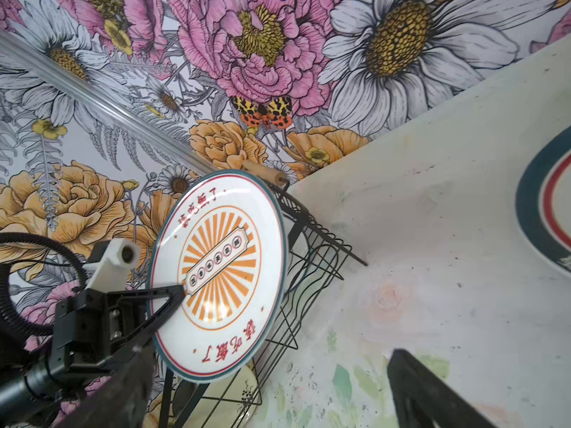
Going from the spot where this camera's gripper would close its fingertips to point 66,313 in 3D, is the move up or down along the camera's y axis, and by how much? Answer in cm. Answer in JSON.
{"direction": "down", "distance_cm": 2.9}

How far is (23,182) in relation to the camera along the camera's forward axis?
1.900 ft

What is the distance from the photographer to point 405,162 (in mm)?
433

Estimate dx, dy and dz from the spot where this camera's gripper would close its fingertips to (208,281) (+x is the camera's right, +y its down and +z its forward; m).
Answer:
(-0.069, 0.007, 0.135)

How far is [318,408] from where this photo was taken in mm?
338

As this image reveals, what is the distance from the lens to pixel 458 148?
0.363m

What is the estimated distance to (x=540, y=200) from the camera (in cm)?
24.7

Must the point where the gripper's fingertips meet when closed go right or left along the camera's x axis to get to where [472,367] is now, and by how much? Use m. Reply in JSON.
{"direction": "right", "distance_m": 0.184}

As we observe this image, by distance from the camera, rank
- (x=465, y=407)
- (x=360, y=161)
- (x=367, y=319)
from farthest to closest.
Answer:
(x=360, y=161)
(x=367, y=319)
(x=465, y=407)

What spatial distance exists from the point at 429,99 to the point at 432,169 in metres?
0.141

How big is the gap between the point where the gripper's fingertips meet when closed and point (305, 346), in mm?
363

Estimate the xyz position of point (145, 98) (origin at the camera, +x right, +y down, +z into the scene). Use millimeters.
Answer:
(-395, -303, 667)

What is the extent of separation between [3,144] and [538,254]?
1020 mm

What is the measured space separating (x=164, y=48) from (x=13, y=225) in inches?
21.51

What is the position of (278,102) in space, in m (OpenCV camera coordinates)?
(-0.019, -0.229, 0.542)

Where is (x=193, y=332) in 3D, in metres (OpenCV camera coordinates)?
(-0.088, 0.106, 0.219)

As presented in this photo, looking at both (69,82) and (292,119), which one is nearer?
(292,119)

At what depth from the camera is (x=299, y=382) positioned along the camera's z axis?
38.6 centimetres

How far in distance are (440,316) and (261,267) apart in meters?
0.219

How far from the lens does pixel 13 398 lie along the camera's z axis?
191 mm

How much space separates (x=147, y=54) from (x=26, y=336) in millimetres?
560

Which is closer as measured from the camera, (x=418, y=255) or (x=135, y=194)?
(x=418, y=255)

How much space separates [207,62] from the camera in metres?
0.515

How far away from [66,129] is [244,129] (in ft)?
1.666

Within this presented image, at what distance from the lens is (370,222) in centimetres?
43.1

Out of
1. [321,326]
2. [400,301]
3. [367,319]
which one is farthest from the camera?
[321,326]
